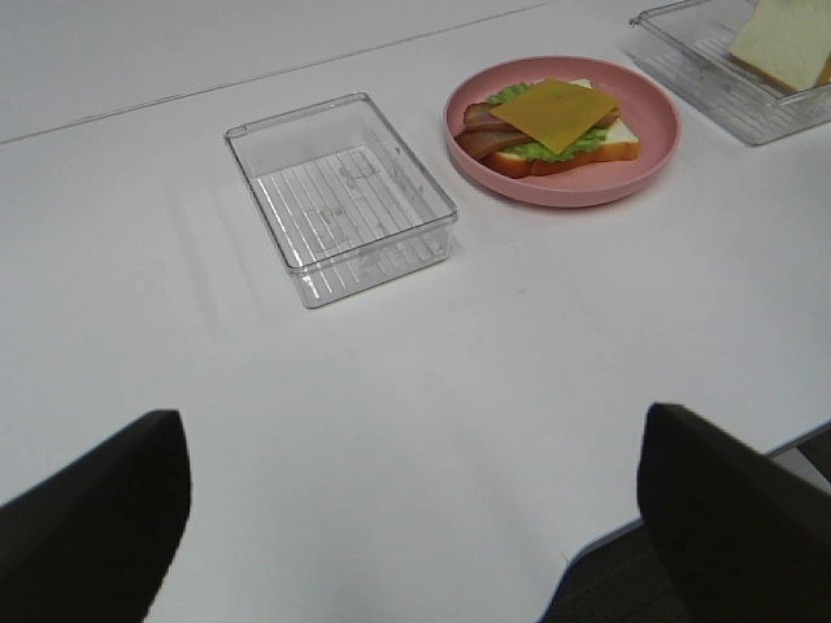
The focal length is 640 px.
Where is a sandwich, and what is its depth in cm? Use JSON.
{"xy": [549, 126], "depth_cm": 55.8}
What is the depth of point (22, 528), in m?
0.08
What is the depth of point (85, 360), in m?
0.46
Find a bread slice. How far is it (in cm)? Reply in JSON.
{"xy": [783, 42], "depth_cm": 62.7}
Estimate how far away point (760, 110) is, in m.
0.56
